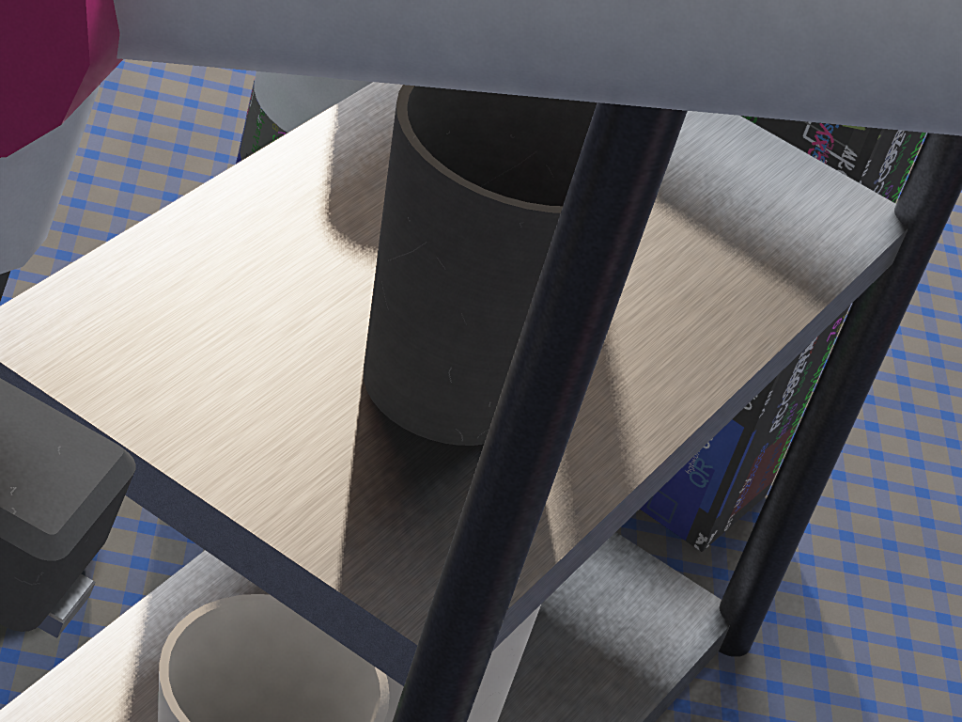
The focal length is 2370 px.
Is the spot at [442, 514] or is the spot at [631, 285] the farther one from the camera?
Checking the spot at [442, 514] against the spot at [631, 285], the farther from the camera turns out to be the spot at [631, 285].
is the cup seen at [463, 250] further away than 40 centimeters from cam
Write 1 for yes and 0 for no.
1
How far away from the viewer does the spot at [569, 643] sit in centimetres? Round it.
The spot at [569, 643] lies at roughly 93 centimeters from the camera.
For this image, determine the depth of the spot at [192, 581]. Answer in centimetres. Round it.
Along the camera's viewing axis, the spot at [192, 581] is 91 centimeters out.
What distance separates the spot at [411, 544] from the camera in centimetres? Round it.
The spot at [411, 544] lies at roughly 65 centimeters from the camera.
